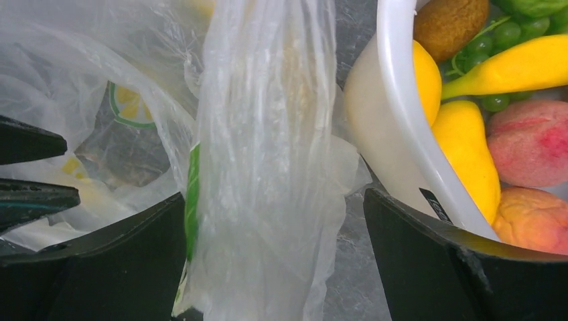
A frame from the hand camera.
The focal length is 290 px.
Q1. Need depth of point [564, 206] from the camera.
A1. about 213 mm

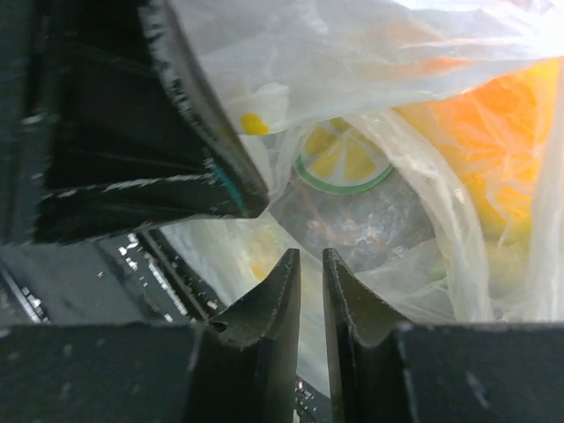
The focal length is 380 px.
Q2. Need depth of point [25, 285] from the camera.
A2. about 201 mm

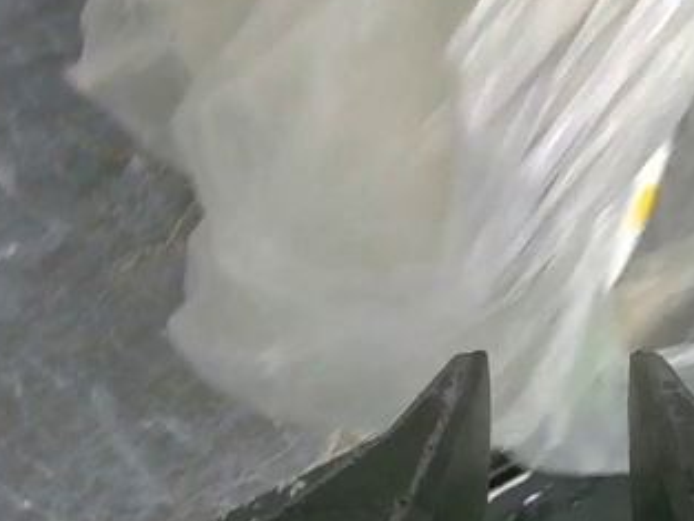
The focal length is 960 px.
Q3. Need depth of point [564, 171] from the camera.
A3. about 172 mm

